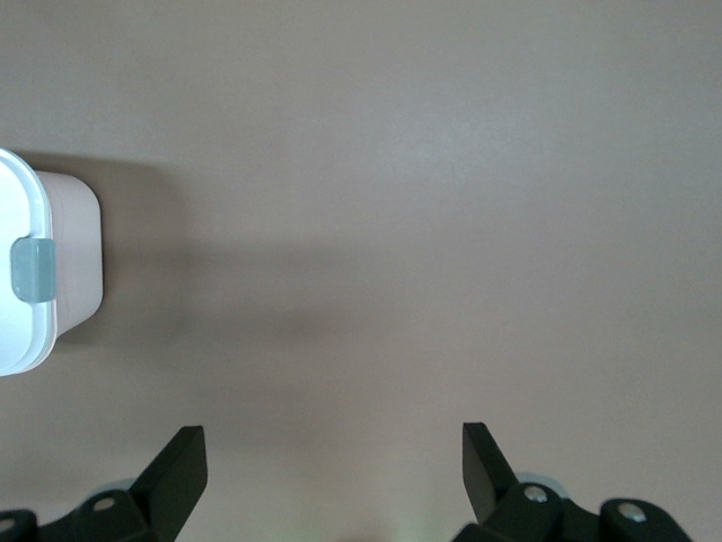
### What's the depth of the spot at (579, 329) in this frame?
Approximately 59.8 centimeters.

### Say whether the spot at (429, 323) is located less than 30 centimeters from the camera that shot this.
no

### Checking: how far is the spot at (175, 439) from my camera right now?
I'd say 15.6 centimeters.

